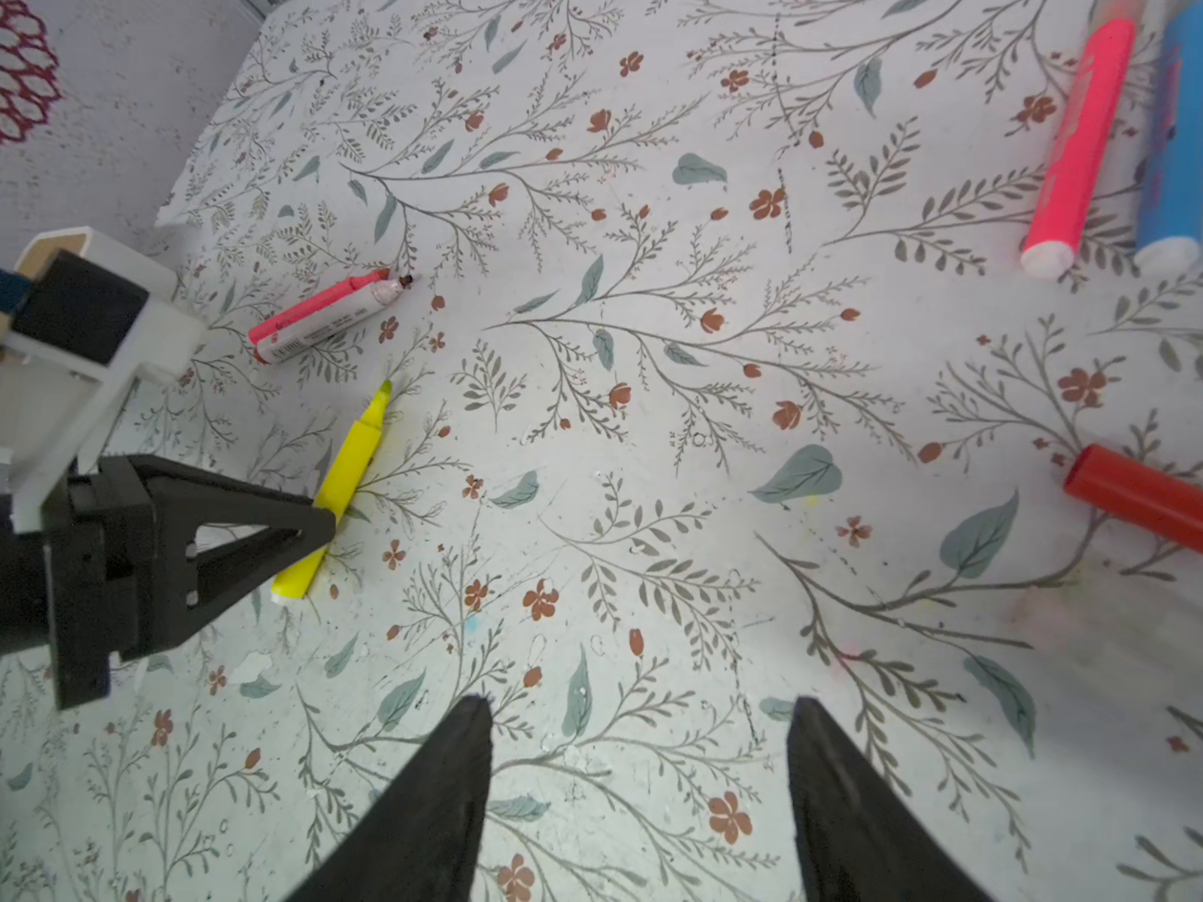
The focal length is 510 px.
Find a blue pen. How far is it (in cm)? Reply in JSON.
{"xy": [1183, 120], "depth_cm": 17.3}
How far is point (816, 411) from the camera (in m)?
0.202
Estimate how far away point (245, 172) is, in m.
0.458
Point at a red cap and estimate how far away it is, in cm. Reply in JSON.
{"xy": [1143, 496], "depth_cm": 14.5}
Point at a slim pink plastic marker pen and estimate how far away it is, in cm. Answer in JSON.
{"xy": [1058, 227], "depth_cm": 17.6}
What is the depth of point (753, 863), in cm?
16.7
